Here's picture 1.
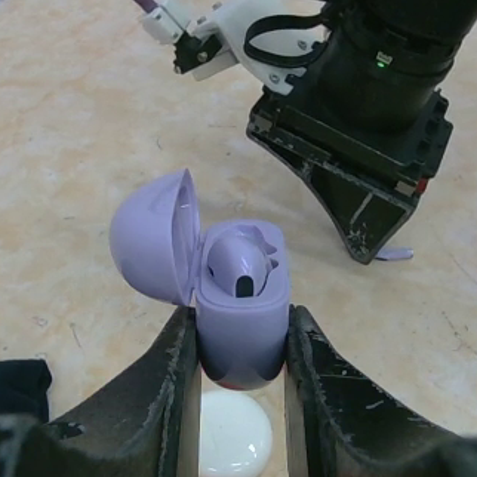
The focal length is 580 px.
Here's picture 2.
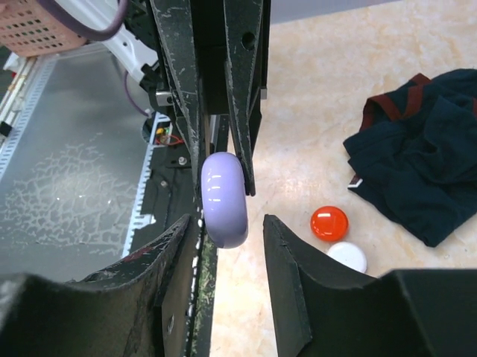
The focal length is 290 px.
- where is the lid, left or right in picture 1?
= left
